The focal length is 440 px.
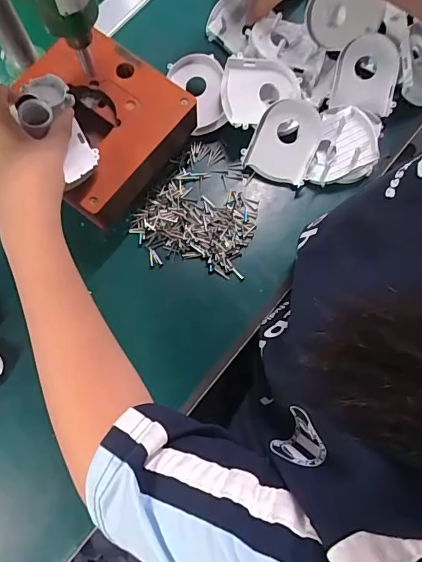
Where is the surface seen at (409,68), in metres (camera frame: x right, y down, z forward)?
(0.197, -0.212, 0.438)

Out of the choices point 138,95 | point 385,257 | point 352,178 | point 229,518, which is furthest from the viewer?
point 352,178

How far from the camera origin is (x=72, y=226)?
0.458 metres

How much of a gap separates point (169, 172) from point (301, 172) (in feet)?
0.459

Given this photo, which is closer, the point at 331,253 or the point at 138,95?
the point at 331,253

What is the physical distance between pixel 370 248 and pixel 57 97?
29.7 centimetres

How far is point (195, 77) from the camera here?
47.6cm

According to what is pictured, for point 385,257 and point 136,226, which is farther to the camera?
point 136,226

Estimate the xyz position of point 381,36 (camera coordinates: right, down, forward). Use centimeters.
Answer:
(17.6, -25.1, 45.3)

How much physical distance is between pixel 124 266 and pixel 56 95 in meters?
0.168

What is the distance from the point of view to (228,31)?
49.5 cm

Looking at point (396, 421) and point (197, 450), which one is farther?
point (197, 450)

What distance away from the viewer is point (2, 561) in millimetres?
394

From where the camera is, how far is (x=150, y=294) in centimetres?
44.2

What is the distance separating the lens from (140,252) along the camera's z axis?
456 mm

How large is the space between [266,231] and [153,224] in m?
0.118

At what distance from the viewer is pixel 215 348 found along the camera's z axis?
1.430 feet

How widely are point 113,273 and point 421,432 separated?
0.327 meters

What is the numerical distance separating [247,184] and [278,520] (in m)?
0.340

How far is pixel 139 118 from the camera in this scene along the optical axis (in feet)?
1.362

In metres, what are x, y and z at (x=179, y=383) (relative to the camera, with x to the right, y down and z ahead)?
(-0.031, 0.099, 0.423)

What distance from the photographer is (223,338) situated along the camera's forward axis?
1.438 feet

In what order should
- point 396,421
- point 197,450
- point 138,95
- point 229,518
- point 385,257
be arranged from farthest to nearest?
point 138,95 → point 385,257 → point 197,450 → point 229,518 → point 396,421
